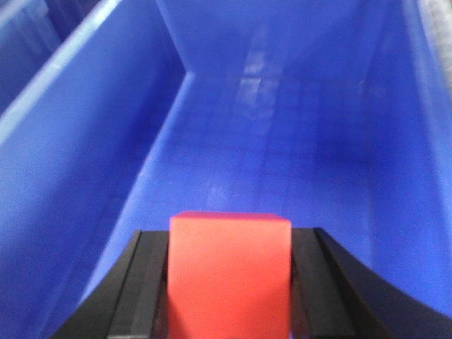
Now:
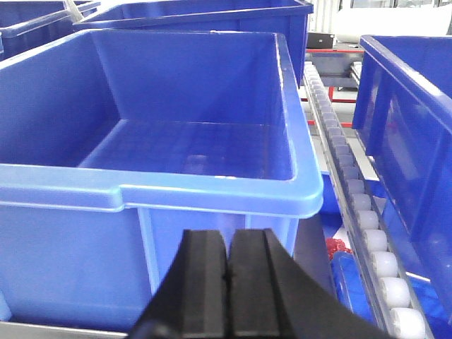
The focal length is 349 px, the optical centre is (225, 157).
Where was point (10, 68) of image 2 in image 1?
[59, 78]
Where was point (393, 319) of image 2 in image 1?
out of view
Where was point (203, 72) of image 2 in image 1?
[290, 18]
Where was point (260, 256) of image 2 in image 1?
on the gripper
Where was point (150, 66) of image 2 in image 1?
[220, 12]
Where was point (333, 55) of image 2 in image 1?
out of view
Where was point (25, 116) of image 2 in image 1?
[86, 126]
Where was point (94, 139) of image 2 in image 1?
[161, 111]
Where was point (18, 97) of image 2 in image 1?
[74, 108]
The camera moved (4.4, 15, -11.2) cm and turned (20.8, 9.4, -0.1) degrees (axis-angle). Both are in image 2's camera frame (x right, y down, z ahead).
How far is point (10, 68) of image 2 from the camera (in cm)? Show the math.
Same point in image 1: (59, 78)
Lens distortion: small
With the camera's turn undone = (59, 78) rotated by (-20.8, -9.4, 0.1) degrees = (-15, 205)
Disparity in y = 205 - 68 = 137 px
Pixels from centre = 205 - 157 = 48 px
Depth = (focal length * move down - pixels from centre * move ahead) / disparity = (349 * 15 - 48 * (-11.2)) / 137 = (5235 - (-537.6)) / 137 = 5772.6 / 137 = 42.1 cm
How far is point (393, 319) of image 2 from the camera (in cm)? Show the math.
Same point in image 1: out of view, so can't triangulate
Estimated depth ~ 33.4 cm
